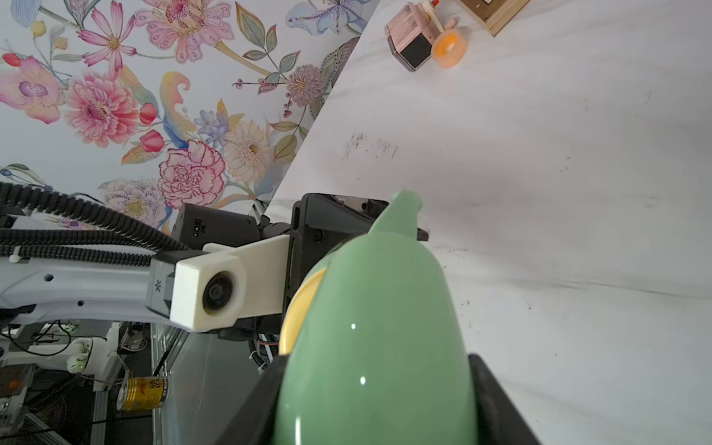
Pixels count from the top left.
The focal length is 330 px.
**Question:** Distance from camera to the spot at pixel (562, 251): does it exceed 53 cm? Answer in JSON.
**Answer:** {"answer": false}

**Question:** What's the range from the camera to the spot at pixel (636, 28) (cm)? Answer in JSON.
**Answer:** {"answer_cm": 29.9}

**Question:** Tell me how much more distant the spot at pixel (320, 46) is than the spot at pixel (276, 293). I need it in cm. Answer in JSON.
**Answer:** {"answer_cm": 46.6}

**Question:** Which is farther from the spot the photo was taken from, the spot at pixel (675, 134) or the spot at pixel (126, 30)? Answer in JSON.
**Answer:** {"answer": "spot at pixel (126, 30)"}

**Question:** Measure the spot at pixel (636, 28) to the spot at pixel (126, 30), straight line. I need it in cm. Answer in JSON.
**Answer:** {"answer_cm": 71.8}

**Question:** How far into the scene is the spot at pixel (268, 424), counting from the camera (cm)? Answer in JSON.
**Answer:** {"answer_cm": 8.1}

